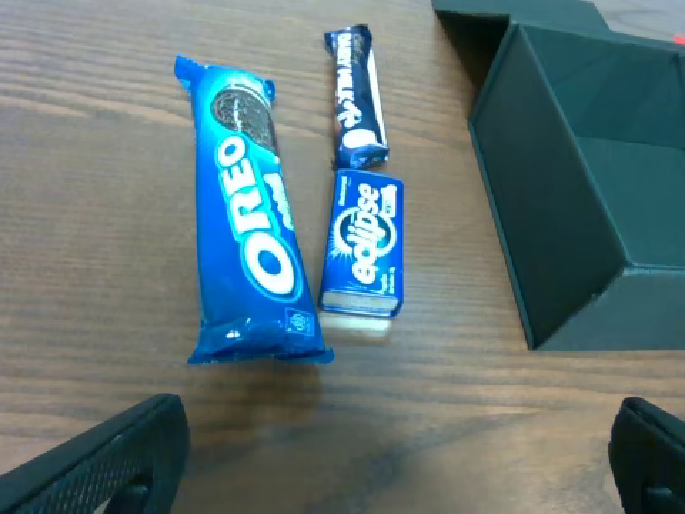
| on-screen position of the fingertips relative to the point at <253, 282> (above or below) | below |
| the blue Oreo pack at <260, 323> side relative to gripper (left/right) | left |
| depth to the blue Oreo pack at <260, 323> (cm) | 18 |
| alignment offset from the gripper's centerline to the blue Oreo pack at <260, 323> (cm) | left 5 / down 3 |
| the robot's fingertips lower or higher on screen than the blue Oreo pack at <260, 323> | lower |
